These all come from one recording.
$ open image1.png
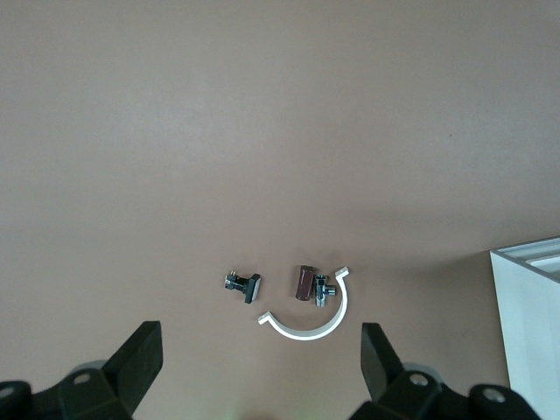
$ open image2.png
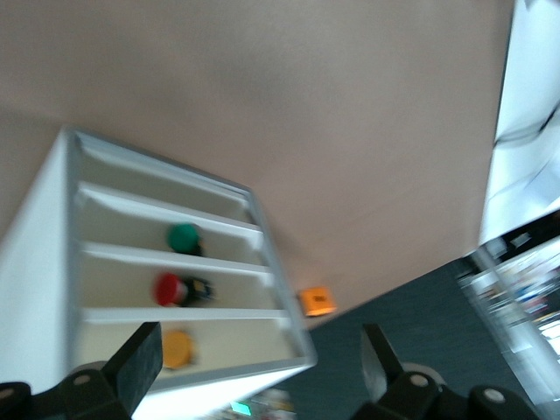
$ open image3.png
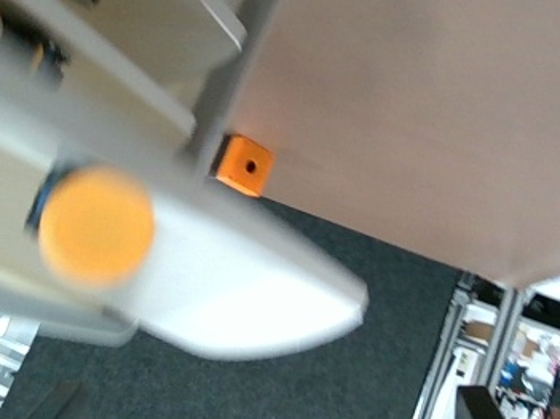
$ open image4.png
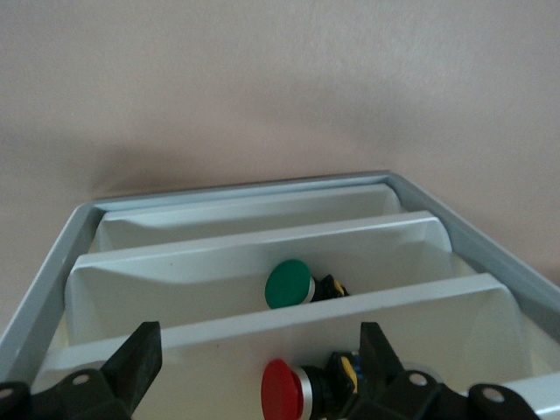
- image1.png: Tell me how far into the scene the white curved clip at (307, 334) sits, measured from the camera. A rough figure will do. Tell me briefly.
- About 26 inches from the camera.
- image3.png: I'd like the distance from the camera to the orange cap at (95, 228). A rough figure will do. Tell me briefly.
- Roughly 9 inches.
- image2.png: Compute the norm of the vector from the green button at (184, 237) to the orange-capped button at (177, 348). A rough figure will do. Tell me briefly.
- The distance is about 5 inches.
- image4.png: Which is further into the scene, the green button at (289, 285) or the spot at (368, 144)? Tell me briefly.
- Farther: the spot at (368, 144)
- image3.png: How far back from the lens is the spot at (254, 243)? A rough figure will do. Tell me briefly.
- About 10 inches.
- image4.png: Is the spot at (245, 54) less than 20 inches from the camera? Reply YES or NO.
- YES.
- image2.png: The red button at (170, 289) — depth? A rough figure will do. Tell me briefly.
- Roughly 16 inches from the viewpoint.
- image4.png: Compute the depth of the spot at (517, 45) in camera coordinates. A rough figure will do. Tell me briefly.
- About 12 inches.
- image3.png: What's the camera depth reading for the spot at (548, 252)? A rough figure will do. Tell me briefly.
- The camera is 39 inches from the spot at (548, 252).
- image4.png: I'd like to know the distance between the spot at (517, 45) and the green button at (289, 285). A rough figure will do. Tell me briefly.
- The distance is about 12 inches.
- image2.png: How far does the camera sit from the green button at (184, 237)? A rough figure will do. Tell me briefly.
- About 17 inches.
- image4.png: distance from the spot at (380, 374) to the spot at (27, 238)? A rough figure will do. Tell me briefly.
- Roughly 12 inches.
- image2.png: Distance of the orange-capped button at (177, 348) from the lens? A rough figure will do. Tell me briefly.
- Maybe 15 inches.
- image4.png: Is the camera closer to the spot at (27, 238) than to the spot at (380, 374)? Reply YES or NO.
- NO.
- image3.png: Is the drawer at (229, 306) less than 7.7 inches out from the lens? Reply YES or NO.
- NO.
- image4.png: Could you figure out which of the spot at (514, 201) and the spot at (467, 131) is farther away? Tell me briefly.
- Looks like the spot at (514, 201).
